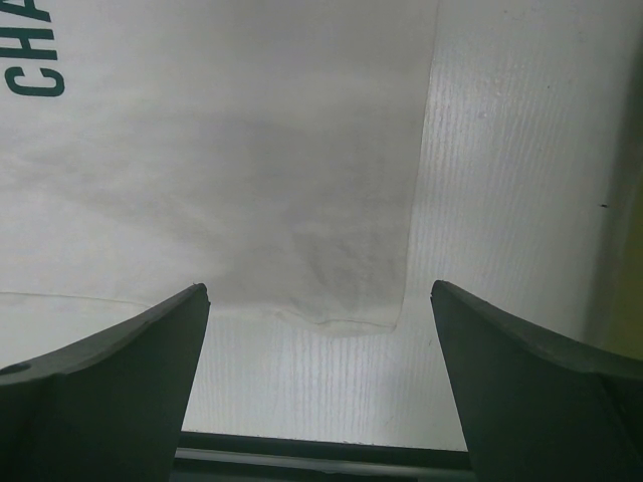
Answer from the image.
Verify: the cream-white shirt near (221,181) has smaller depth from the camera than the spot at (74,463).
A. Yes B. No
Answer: B
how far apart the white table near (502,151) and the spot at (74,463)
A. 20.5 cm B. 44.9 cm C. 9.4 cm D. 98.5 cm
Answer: A
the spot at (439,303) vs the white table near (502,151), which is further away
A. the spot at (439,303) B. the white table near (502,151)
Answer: B
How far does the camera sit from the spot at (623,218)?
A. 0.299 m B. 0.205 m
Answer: B
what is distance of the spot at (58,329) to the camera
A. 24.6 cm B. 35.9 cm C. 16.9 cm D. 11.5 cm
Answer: A
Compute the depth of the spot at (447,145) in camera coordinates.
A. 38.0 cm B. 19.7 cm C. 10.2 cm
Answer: B
